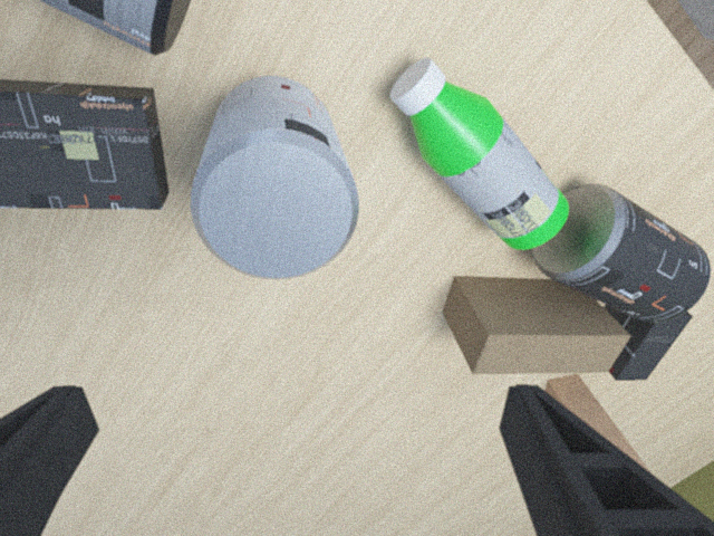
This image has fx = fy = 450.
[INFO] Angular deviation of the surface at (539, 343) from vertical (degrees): 90°
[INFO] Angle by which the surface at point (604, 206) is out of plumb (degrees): 0°
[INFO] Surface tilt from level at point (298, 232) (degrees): 0°
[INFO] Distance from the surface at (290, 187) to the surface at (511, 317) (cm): 21.7 centimeters
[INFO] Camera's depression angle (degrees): 54°
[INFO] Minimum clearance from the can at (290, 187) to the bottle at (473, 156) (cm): 3.7 centimeters
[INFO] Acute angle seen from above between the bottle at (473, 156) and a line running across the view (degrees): 45°
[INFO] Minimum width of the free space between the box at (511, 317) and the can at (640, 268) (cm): 0.4 centimeters
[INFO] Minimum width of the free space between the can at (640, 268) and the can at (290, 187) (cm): 17.0 centimeters
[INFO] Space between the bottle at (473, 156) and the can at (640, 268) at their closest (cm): 1.5 centimeters
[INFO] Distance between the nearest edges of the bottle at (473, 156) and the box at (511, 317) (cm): 4.7 centimeters
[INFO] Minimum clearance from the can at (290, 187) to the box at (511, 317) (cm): 14.6 centimeters
